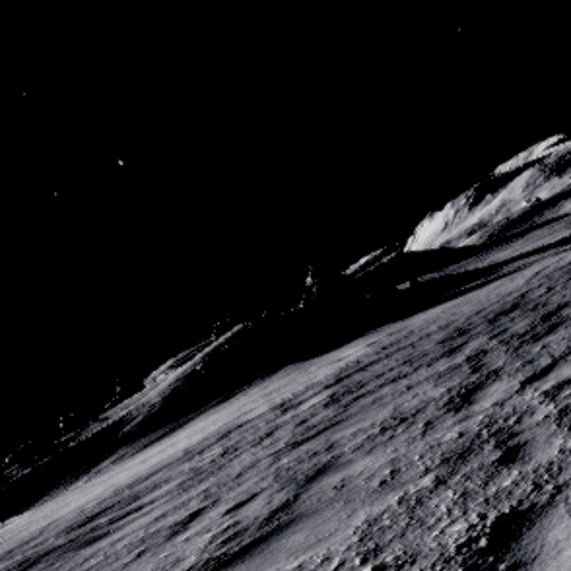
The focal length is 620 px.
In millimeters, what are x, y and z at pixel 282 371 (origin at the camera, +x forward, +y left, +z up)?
(24631, -20, -3516)

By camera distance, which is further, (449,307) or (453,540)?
(449,307)

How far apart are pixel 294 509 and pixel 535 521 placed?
11.2ft

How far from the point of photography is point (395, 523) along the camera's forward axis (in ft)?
16.2

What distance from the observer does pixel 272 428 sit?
13237 mm

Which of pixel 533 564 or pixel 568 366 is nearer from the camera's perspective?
pixel 533 564

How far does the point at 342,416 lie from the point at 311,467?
252 centimetres

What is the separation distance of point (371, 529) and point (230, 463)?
6979mm

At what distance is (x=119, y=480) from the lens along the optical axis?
59.0 feet

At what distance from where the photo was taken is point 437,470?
5638mm

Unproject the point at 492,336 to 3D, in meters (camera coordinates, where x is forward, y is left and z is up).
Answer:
(11.19, -3.92, -1.00)

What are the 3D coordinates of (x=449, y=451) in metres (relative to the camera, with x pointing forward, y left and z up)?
(6.02, -1.68, -1.71)

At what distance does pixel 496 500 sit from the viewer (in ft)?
14.4

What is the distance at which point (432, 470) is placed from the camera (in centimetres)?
572

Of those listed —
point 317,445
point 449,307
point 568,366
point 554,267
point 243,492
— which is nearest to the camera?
point 568,366

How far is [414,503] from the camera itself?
16.8 ft

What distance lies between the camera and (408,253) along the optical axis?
7233cm

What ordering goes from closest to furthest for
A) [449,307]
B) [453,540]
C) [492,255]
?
[453,540] → [449,307] → [492,255]

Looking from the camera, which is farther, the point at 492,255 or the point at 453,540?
the point at 492,255

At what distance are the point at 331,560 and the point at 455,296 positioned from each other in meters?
19.0

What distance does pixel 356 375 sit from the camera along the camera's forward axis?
14.6 meters

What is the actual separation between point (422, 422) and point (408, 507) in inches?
103

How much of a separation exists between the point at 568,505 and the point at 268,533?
11.4 feet
